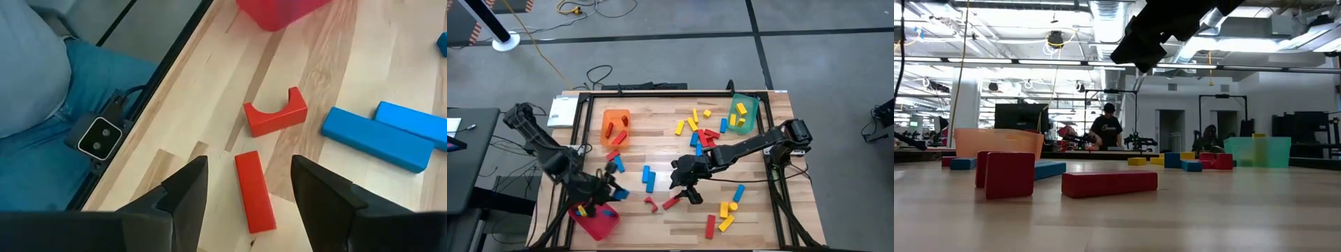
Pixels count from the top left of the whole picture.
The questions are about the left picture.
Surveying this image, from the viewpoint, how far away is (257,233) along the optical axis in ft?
0.66

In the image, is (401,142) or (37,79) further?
(37,79)

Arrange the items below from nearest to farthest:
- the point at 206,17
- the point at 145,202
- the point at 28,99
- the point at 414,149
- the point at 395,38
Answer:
the point at 145,202, the point at 414,149, the point at 395,38, the point at 206,17, the point at 28,99

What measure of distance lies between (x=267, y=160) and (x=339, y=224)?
6.85 inches

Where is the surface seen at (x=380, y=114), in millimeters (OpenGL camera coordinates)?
(150, 13, -220)

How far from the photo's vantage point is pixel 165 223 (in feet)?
0.18

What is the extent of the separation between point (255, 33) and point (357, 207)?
311mm

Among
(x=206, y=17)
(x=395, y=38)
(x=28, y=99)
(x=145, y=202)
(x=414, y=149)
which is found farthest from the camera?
(x=28, y=99)

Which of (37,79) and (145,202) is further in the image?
(37,79)

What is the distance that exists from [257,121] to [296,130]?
0.162ft

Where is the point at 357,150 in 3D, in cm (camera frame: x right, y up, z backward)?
(12.9, -2.2, -22.4)

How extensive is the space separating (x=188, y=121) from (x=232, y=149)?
0.235ft

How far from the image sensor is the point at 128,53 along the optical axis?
5.459 feet

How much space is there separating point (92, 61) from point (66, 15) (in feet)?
0.56

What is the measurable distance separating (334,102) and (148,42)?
5.578 feet

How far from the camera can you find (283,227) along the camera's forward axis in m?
0.21

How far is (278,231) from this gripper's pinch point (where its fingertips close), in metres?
0.13

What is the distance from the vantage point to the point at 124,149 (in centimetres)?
28.9

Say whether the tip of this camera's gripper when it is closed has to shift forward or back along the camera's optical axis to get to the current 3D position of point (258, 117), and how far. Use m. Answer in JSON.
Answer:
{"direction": "forward", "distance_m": 0.123}

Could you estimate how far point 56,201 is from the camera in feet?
1.78

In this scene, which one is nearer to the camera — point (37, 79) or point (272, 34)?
point (272, 34)

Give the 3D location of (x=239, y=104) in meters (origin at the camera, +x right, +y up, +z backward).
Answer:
(0.016, 0.028, -0.280)

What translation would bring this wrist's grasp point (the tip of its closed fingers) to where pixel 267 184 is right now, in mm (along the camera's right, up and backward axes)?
(31, -39, -120)

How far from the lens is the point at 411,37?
0.27 metres

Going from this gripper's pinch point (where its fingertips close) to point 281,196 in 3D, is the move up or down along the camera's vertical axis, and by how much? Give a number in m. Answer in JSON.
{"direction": "down", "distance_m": 0.049}

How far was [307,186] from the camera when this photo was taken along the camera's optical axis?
0.282 feet

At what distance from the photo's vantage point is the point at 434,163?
20.3 cm
